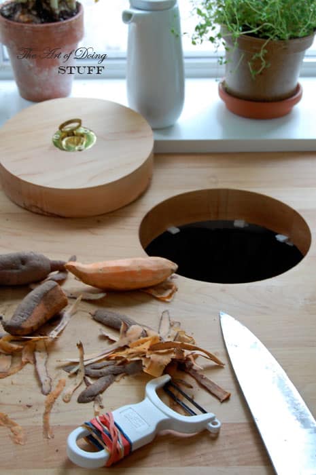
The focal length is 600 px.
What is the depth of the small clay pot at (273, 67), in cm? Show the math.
Opposite edges: (225, 40), (313, 40)
Real size ≈ 15.0 cm
Apparent size = 313 - 225 = 88 px
Distance = focal length · real size / apparent size = 600 · 15.0 / 88 = 102.3 cm
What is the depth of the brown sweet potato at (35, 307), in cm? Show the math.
Opposite edges: (6, 331), (62, 289)
Real size ≈ 8.5 cm
Apparent size = √((62 - 6)² + (331 - 289)²) = 70 px
Distance = focal length · real size / apparent size = 600 · 8.5 / 70 = 72.9 cm
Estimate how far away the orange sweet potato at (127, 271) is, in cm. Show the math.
Opposite edges: (69, 272), (176, 264)
Real size ≈ 13.9 cm
Apparent size = √((176 - 69)² + (272 - 264)²) = 107 px
Distance = focal length · real size / apparent size = 600 · 13.9 / 107 = 77.9 cm
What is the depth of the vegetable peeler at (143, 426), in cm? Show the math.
Opposite edges: (68, 457), (214, 415)
Real size ≈ 15.4 cm
Apparent size = √((214 - 68)² + (457 - 415)²) = 152 px
Distance = focal length · real size / apparent size = 600 · 15.4 / 152 = 60.8 cm
